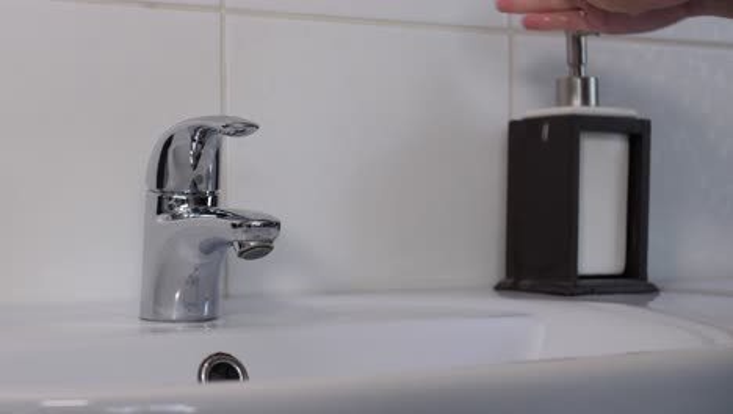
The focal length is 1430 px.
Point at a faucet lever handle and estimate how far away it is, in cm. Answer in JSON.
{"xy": [193, 154], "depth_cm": 88.8}
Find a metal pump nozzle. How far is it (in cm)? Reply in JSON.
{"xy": [577, 76], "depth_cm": 102.3}
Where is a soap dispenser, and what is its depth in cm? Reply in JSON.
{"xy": [578, 193], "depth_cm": 99.6}
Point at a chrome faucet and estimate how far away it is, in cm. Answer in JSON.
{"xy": [194, 223], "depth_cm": 88.5}
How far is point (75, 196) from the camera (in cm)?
94.9
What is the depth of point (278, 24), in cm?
99.6
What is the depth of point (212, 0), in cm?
98.0
